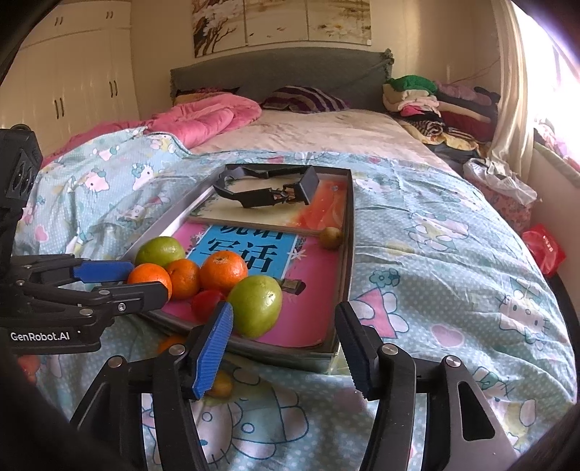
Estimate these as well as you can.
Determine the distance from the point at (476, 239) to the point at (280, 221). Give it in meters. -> 0.276 m
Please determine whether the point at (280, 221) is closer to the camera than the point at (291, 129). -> yes
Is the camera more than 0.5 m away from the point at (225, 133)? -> yes
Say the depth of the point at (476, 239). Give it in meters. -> 0.230 m
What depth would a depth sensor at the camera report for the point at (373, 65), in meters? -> 1.346 m
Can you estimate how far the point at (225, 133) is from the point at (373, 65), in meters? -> 1.577 m
